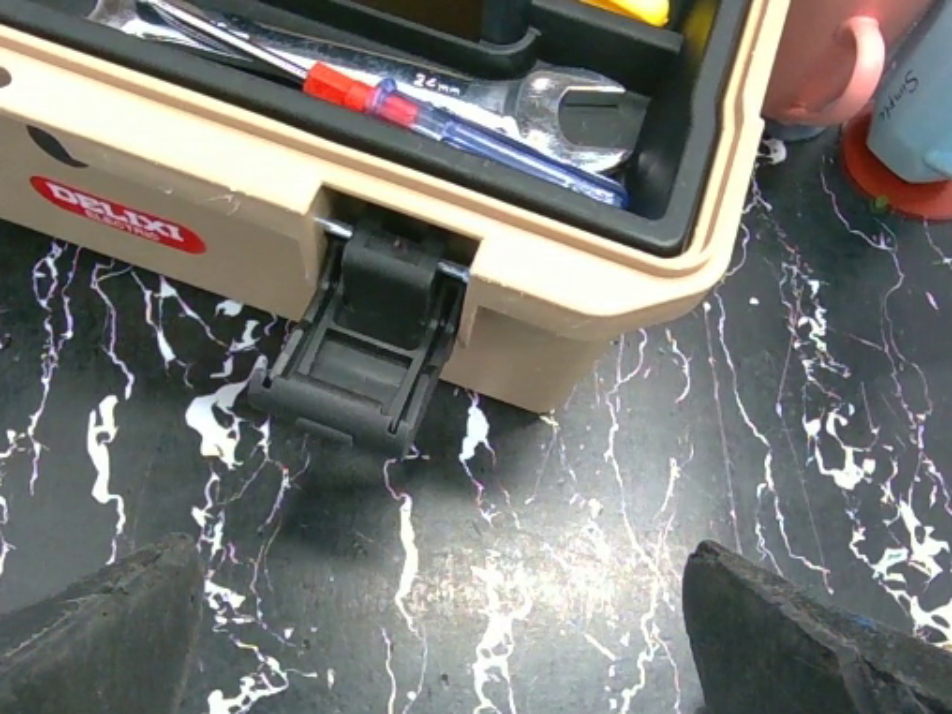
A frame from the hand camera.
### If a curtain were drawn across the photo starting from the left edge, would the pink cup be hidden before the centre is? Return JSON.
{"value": "no"}

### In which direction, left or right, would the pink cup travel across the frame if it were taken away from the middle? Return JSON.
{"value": "right"}

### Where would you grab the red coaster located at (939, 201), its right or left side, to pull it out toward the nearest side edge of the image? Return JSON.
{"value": "right"}

